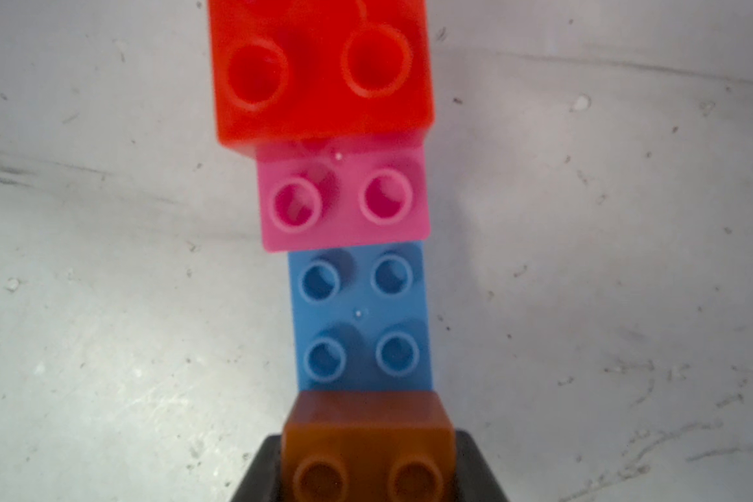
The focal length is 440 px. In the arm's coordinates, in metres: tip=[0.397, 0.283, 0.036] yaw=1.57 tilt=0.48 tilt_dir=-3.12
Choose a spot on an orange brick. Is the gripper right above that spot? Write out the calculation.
Orange brick: at (368, 447)
Spot straight below the gripper: (366, 460)
Offset right in the image ~ 0.001 m
Offset up in the image ~ 0.012 m
Image right, in the arm's axes = (cos(yaw), sin(yaw)) = (cos(1.57), sin(1.57)) = (0.001, 1.000)
Image up, in the arm's axes = (-sin(yaw), cos(yaw)) = (-1.000, 0.001)
Move = offset right * image right + offset up * image up = 0.001 * (0.001, 1.000) + 0.012 * (-1.000, 0.001) = (-0.012, 0.001) m
New position = tip + move = (0.397, 0.283) + (-0.012, 0.001) = (0.385, 0.284) m
Length of the move = sqrt((-0.012)**2 + 0.001**2) = 0.012 m
Lined up (within 0.02 m)? 0.012 < 0.02, so yes
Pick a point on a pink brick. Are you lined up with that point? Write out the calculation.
Pink brick: at (342, 191)
Spot straight below the gripper: (366, 460)
Offset right in the image ~ -0.004 m
Offset up in the image ~ 0.053 m
Image right, in the arm's axes = (cos(yaw), sin(yaw)) = (cos(1.57), sin(1.57)) = (0.001, 1.000)
Image up, in the arm's axes = (-sin(yaw), cos(yaw)) = (-1.000, 0.001)
Move = offset right * image right + offset up * image up = -0.004 * (0.001, 1.000) + 0.053 * (-1.000, 0.001) = (-0.053, -0.004) m
New position = tip + move = (0.397, 0.283) + (-0.053, -0.004) = (0.344, 0.279) m
Length of the move = sqrt((-0.053)**2 + (-0.004)**2) = 0.053 m
Lined up (within 0.02 m)? 0.053 >= 0.02, so no
